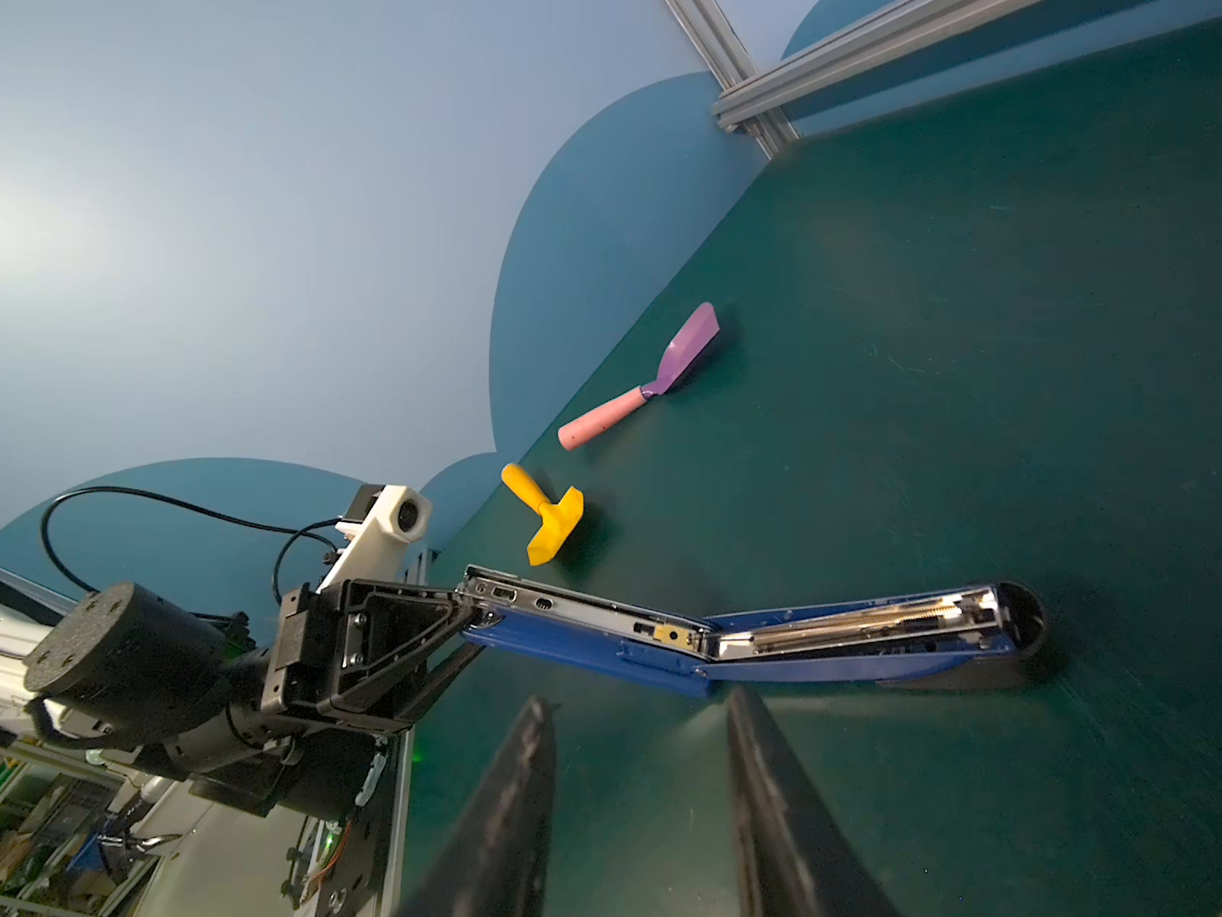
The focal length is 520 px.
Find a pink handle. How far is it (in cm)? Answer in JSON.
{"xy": [592, 421], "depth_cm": 52.5}
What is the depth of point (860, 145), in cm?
52.6
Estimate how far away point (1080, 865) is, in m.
0.15
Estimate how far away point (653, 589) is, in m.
0.34
